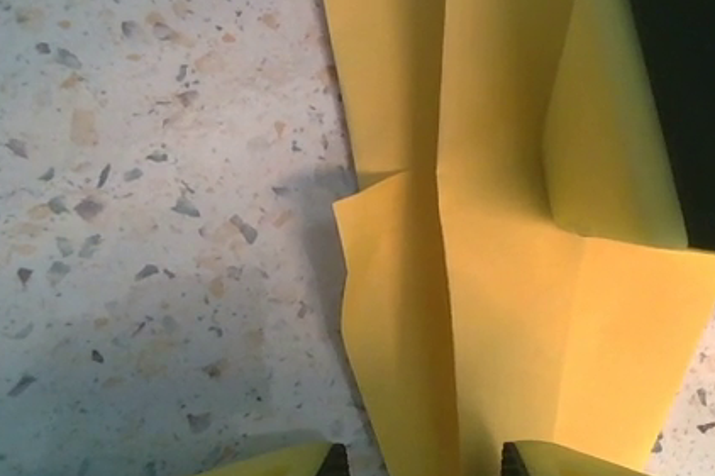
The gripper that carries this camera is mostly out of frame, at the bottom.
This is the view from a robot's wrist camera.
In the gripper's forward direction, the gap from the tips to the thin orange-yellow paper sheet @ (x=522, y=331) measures 19 mm.
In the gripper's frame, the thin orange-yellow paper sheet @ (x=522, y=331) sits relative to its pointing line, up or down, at 11 mm up.
